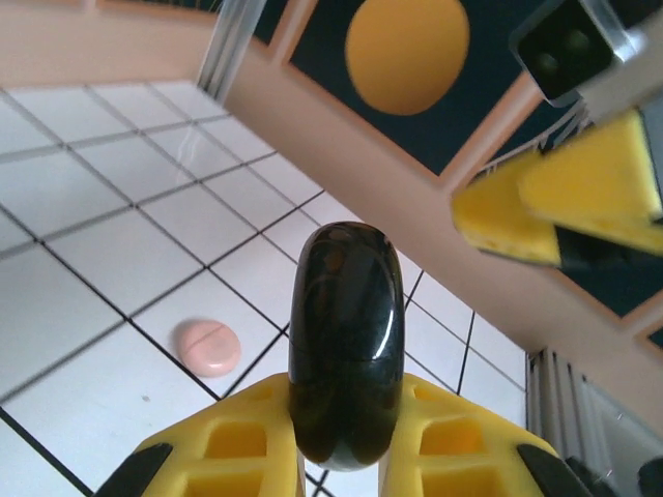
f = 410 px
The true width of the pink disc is 49mm.
